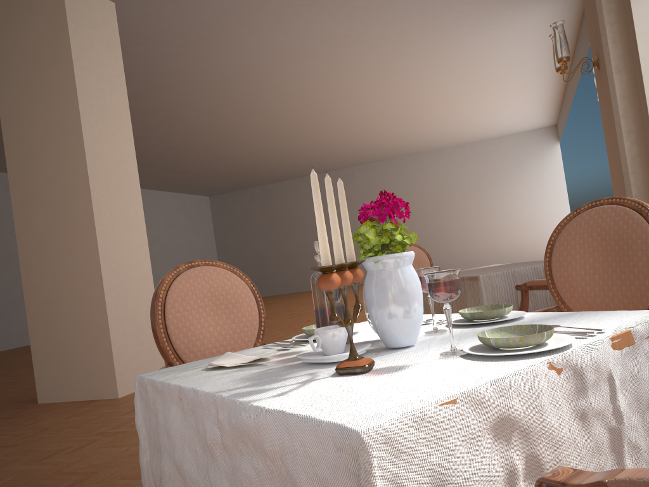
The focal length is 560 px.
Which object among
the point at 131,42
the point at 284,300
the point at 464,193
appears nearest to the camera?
the point at 131,42

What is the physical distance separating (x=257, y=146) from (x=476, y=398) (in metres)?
13.7

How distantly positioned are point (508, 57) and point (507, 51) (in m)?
0.37

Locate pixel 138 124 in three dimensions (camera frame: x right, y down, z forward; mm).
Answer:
(-3547, -2396, 10716)

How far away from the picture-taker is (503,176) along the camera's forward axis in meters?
17.5

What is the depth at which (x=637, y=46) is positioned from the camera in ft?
11.0

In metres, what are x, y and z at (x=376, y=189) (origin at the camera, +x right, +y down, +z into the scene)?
(1.76, -2.03, 18.90)

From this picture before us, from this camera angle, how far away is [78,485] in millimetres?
2624

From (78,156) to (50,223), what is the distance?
64 cm

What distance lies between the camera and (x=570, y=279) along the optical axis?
1.72m

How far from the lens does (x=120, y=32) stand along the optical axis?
6824mm

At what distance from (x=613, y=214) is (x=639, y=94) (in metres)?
2.31

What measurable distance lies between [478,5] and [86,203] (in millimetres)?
5751

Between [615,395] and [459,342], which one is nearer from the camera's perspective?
[615,395]

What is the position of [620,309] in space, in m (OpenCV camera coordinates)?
(0.85, 0.17, 1.61)

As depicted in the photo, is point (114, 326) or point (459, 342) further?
point (114, 326)

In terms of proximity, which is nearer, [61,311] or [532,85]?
[61,311]

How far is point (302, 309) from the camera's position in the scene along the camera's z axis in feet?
38.2

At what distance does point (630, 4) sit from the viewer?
335cm

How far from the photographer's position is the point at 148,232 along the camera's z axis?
17.5m

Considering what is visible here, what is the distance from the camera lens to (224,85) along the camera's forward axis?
924 centimetres

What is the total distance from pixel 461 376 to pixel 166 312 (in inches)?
46.7

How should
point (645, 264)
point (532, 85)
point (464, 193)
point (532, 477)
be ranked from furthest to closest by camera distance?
point (464, 193) > point (532, 85) > point (645, 264) > point (532, 477)
